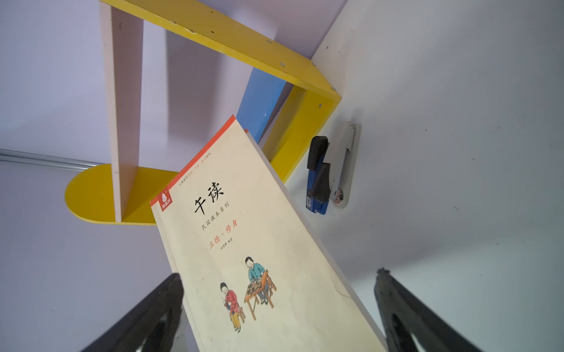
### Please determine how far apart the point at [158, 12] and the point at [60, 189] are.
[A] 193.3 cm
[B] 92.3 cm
[B]

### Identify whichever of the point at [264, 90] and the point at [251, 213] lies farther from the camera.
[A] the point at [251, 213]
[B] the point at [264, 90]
[B]

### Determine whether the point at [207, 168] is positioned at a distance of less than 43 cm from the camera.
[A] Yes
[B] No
[A]

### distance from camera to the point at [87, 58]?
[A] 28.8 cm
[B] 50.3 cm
[B]

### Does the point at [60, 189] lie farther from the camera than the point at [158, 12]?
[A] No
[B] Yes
[B]

